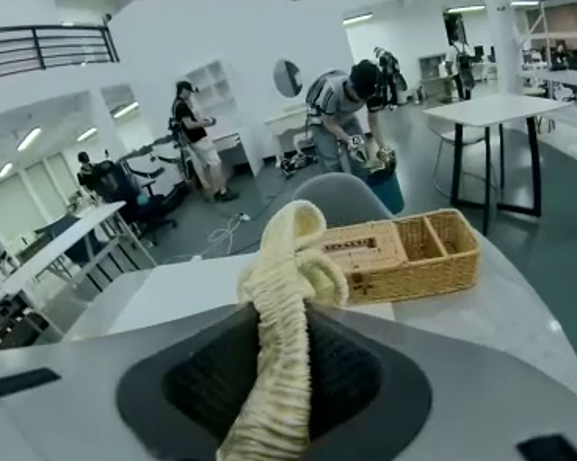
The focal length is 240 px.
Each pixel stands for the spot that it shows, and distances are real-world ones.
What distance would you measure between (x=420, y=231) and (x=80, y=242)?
8.059 ft

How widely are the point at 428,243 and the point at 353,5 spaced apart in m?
5.418

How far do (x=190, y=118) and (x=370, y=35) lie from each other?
4755 millimetres

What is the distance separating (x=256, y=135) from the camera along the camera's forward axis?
375.3cm

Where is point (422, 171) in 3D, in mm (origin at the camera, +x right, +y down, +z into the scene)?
(1399, -573, 2225)

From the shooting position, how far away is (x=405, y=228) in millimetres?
456

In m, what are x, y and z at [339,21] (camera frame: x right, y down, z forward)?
(0.780, -3.008, 2.604)

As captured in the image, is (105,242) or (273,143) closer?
(105,242)

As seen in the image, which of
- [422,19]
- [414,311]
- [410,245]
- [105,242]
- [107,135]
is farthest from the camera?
[422,19]

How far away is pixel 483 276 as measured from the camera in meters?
0.379

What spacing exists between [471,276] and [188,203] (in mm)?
3754

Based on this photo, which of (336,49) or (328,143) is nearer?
(328,143)

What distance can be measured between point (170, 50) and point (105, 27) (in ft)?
6.045

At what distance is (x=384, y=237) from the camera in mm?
418

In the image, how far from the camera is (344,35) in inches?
106.64

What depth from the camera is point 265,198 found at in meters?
2.840

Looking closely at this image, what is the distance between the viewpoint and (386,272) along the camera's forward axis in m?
0.375

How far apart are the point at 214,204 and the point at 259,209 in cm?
90.5

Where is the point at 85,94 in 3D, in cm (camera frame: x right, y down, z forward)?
(-343.3, -213.6, 278.4)

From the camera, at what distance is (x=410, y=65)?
14.740 ft

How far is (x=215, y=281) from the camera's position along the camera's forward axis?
2.066 feet

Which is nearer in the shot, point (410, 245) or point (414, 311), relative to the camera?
point (414, 311)

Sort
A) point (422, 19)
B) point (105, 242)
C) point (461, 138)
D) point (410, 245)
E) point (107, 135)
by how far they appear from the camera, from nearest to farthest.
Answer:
point (410, 245)
point (461, 138)
point (105, 242)
point (107, 135)
point (422, 19)
